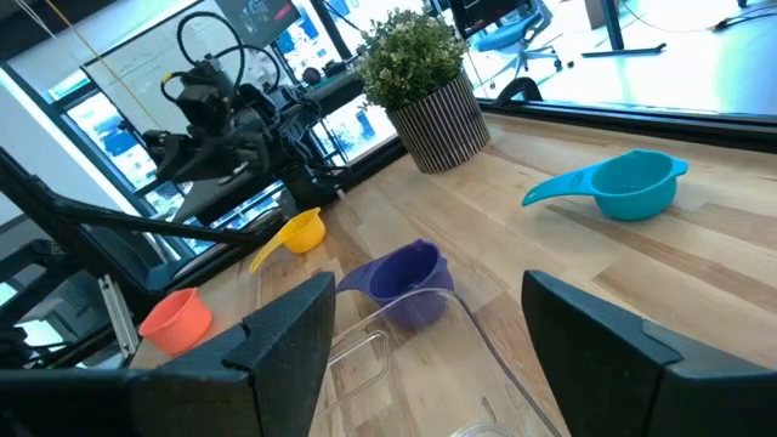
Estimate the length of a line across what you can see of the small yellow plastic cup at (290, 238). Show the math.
Actual span: about 11.1 cm
Edges: (257, 255), (322, 223)
Span in pixels = sqrt((322 - 257)^2 + (255 - 223)^2) = 72 px
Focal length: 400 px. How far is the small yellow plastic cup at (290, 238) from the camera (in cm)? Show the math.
Distance = focal length * actual span / span in pixels = 400 * 11.1 / 72 = 61.7 cm
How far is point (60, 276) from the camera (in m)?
0.71
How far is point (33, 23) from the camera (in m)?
2.32
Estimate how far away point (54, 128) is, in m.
2.52
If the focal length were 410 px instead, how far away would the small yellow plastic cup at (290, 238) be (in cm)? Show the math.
Distance = focal length * actual span / span in pixels = 410 * 11.1 / 72 = 63.2 cm
